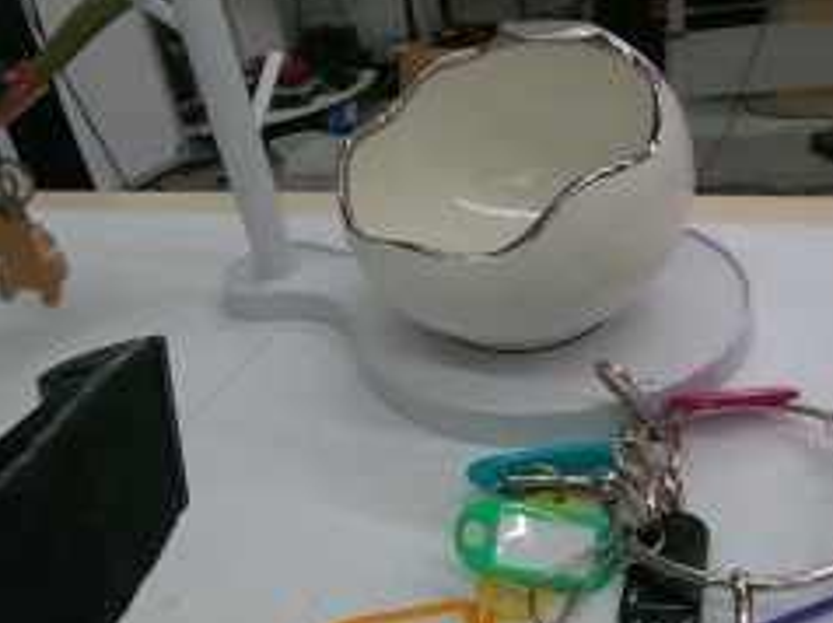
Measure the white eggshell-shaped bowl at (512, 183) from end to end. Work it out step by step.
Real size ≈ 12.4 cm
Endpoints: (396, 306), (656, 72)
Apparent size = √((656 - 396)² + (306 - 72)²) = 350 px
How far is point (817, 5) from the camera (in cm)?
201.2
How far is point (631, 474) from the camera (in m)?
0.236
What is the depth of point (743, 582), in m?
0.188
